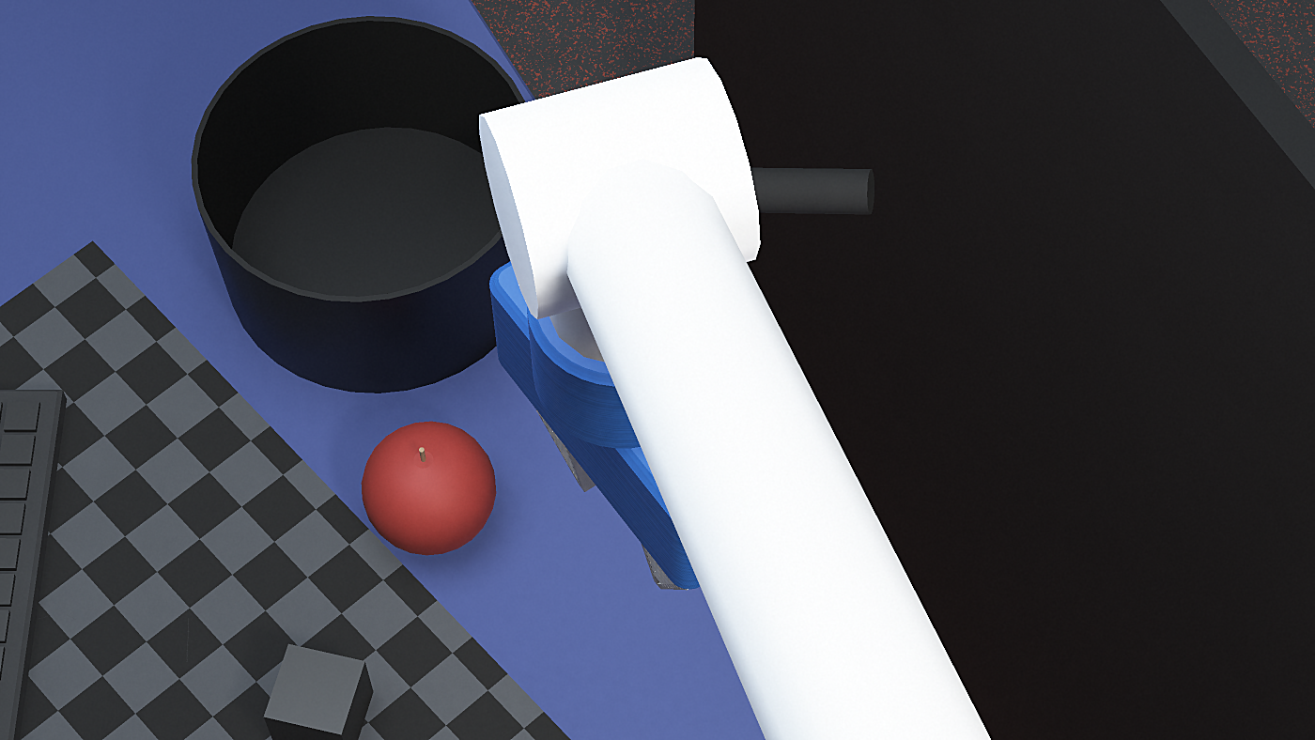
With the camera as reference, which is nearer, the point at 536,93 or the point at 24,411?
the point at 24,411

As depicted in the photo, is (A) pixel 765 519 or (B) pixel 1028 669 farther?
(B) pixel 1028 669

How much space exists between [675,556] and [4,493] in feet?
1.536

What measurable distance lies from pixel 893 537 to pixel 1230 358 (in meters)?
0.705

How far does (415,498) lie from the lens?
1.213 metres

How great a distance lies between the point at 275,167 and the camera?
1367 mm

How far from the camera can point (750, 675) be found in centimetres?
65.6

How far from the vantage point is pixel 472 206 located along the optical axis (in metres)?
1.357

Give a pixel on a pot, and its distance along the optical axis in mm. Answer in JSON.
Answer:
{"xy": [381, 200], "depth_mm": 1359}

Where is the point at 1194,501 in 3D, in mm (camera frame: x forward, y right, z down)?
(1462, 306, 75)

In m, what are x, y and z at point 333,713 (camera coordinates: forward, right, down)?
(1.180, -0.149, 0.158)

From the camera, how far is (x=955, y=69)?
4.918 ft

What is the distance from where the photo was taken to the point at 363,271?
52.64 inches

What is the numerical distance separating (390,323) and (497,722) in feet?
0.654

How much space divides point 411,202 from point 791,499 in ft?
2.339

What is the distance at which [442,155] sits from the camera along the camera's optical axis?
1373 mm

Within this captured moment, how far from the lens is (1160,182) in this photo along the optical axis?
4.339ft
